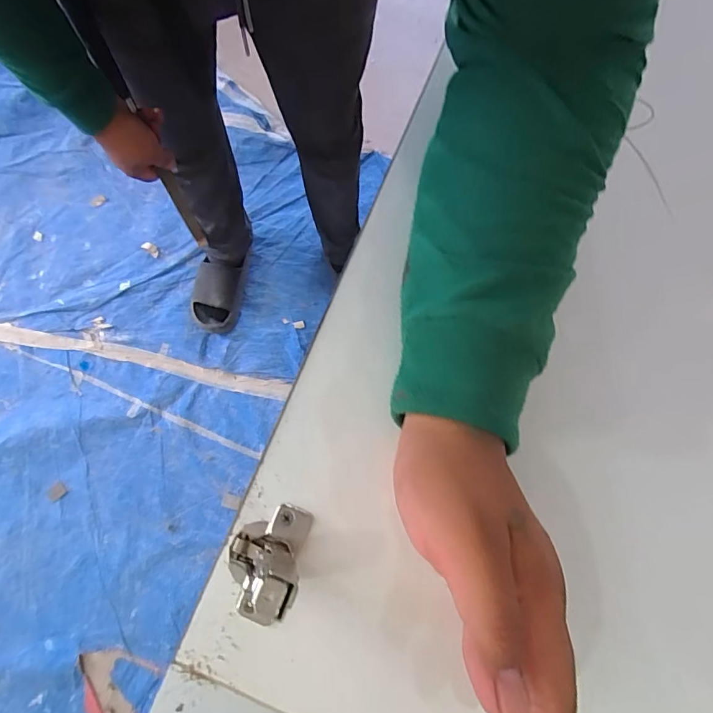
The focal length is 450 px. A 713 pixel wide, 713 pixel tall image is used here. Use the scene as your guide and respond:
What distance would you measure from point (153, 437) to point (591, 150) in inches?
39.90

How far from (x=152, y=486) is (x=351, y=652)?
2.914 feet

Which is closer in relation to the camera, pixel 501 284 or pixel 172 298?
pixel 501 284

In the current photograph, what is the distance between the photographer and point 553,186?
24.8cm

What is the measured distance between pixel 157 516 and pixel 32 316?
57.5 cm

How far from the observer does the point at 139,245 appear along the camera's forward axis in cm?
114.3

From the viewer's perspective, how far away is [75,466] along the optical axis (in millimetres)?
978

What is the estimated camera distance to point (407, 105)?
1490mm

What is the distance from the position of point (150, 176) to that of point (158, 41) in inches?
6.20

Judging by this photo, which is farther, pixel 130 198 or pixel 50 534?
pixel 130 198

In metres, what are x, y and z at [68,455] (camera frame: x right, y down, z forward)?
(-0.657, 0.227, 0.980)

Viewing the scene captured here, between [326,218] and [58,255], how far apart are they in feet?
2.278

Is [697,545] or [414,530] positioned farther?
[697,545]

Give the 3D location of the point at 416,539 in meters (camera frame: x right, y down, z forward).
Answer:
(0.024, 0.076, 0.186)

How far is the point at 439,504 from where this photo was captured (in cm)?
18.6

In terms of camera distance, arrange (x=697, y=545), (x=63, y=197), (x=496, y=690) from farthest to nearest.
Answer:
(x=63, y=197) → (x=697, y=545) → (x=496, y=690)

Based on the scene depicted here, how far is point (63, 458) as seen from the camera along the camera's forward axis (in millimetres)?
979

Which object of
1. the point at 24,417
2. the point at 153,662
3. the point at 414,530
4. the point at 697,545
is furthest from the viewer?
the point at 24,417

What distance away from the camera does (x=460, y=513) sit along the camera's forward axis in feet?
0.591

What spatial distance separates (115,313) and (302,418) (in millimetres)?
995

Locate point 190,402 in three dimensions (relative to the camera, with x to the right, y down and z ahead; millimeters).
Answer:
(-395, 110, 1045)

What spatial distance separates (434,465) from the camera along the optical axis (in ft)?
0.652

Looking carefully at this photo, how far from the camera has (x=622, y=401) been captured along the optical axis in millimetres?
311
